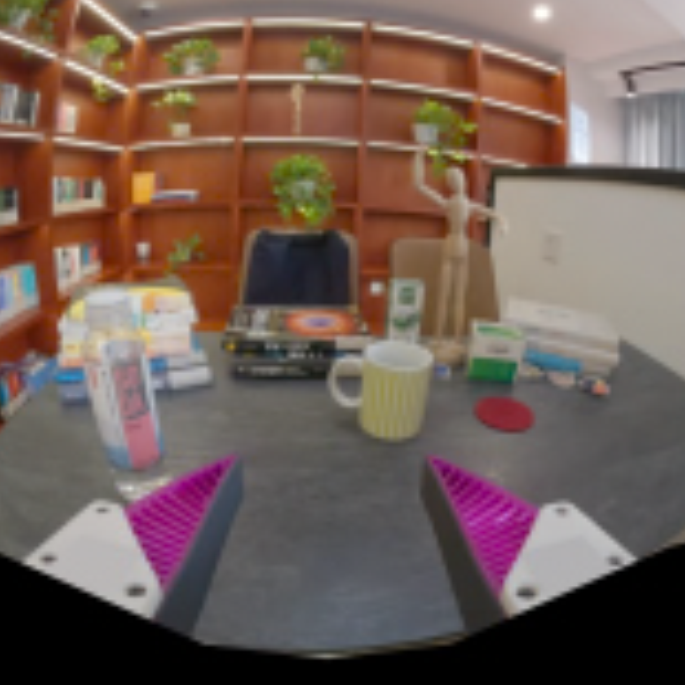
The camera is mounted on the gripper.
How far off is the pale yellow mug located at <386, 386> from whoever took this picture? (in meters)
0.42
Determine the additional camera distance of the laptop located at <298, 276> over the grey table located at <320, 523>. (in meters)
0.89
Which lies at a shorter distance from the camera: the surface at <178, 50> or the surface at <506, 364>?
surface at <506, 364>
Is the surface at <333, 280> nearer the camera than the surface at <461, 134>, or is it the reverse?
surface at <333, 280>
Camera-to-surface at <68, 245> range? (in meters)
1.96
What distance is there between the laptop located at <298, 276> and the pale yellow mug located at <386, 386>? (in meters)
0.85
depth from camera for the surface at <276, 205>
(in meters)
2.45
